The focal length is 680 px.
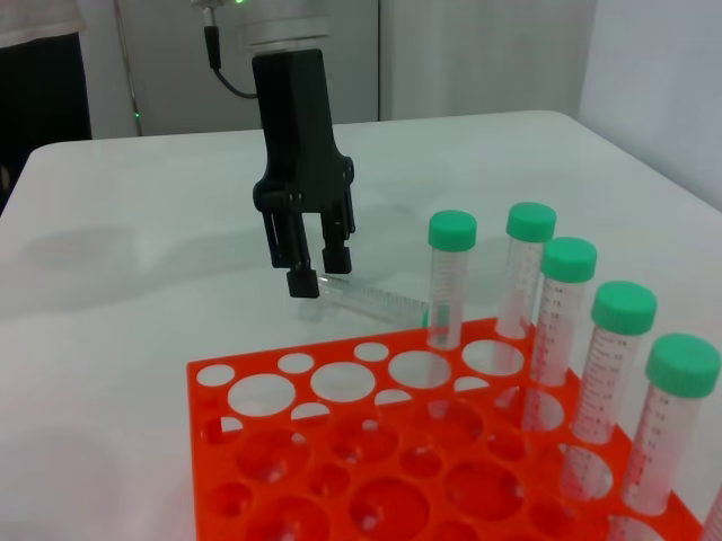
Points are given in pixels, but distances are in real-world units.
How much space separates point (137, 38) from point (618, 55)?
154.5 cm

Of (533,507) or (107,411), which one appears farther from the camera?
(107,411)

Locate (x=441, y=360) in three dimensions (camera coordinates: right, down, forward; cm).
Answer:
(3.6, 4.3, 33.5)

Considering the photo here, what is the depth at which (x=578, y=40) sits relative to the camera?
1.015 m

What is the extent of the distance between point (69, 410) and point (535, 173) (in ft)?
1.607

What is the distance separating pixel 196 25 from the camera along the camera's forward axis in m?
1.937

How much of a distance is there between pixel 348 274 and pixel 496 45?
0.918 meters

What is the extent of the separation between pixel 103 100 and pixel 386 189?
4.867 feet

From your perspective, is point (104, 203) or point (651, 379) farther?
point (104, 203)

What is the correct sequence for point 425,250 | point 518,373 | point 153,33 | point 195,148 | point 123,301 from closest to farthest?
1. point 518,373
2. point 123,301
3. point 425,250
4. point 195,148
5. point 153,33

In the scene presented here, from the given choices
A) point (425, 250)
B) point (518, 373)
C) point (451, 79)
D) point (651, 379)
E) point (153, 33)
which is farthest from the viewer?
point (153, 33)

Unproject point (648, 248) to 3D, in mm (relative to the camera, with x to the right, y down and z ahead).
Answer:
(227, -19, 558)

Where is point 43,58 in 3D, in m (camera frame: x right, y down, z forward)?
(-0.583, -0.385, 1.237)

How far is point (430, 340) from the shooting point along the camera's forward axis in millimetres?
341

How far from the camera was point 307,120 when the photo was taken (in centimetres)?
39.5

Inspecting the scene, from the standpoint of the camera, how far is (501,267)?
0.524m

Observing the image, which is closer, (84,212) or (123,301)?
(123,301)

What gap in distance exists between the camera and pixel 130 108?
6.632ft

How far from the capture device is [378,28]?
6.589ft

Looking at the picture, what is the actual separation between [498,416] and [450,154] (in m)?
0.462

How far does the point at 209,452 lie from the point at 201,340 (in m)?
0.160

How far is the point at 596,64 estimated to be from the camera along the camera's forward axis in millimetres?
799

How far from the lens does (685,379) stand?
221 mm
